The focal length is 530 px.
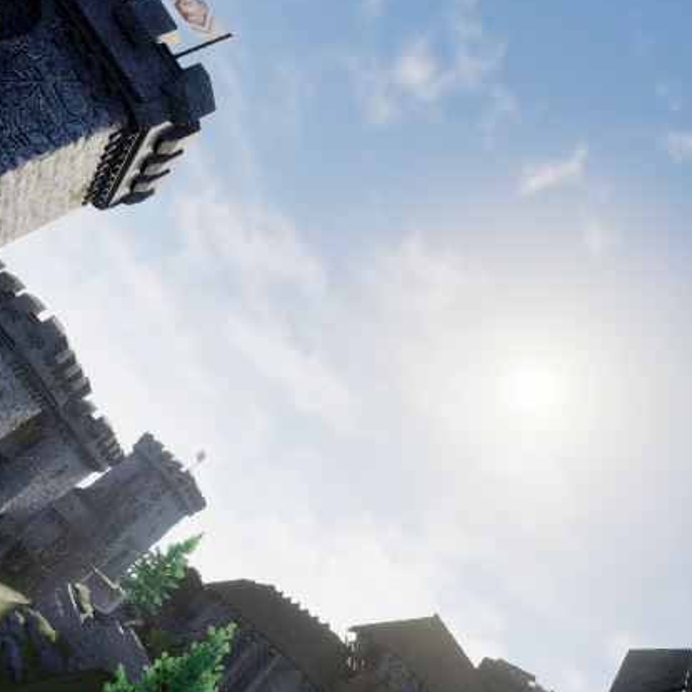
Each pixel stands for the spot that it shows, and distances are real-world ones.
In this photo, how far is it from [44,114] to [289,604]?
37131 millimetres

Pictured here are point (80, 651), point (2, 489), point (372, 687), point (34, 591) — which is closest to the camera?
point (372, 687)

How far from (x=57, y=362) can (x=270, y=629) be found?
25.3 meters

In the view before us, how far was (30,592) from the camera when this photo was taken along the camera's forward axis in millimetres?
62498

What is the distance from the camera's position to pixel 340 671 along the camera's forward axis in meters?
35.5

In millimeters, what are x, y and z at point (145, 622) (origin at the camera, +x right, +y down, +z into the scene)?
(-18926, 26058, 50943)

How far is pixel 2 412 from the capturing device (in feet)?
137

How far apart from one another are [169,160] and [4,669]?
36785 millimetres

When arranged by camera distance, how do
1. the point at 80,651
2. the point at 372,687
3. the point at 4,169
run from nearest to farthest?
the point at 4,169 < the point at 372,687 < the point at 80,651

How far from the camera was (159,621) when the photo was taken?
169 feet

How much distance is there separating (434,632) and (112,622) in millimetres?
26182

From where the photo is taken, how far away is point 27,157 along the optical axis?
17.4 metres

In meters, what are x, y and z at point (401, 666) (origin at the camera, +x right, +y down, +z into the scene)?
(4.04, 23.62, 39.90)

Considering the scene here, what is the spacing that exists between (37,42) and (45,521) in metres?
62.4

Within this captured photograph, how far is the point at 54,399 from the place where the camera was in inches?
1773

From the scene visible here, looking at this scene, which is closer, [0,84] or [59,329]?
[0,84]

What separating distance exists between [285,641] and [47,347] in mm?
26882

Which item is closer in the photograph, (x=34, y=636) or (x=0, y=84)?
(x=0, y=84)

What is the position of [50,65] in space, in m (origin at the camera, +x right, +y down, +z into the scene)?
(-9.99, -9.49, 17.90)

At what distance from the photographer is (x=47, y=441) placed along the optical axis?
178 ft

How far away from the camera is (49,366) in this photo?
1607 inches

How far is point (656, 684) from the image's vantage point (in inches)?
442

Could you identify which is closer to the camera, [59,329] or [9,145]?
[9,145]
